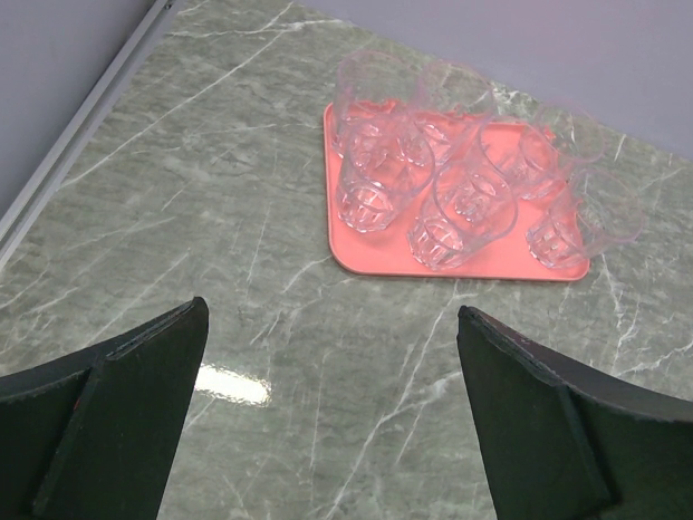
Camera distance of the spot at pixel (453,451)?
38 cm
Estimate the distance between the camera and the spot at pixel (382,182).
49 cm
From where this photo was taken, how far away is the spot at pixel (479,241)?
48 cm
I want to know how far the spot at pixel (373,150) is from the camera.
50 cm
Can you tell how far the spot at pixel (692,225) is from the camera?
59 cm
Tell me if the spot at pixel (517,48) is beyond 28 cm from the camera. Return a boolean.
True
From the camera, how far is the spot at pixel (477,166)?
53 cm
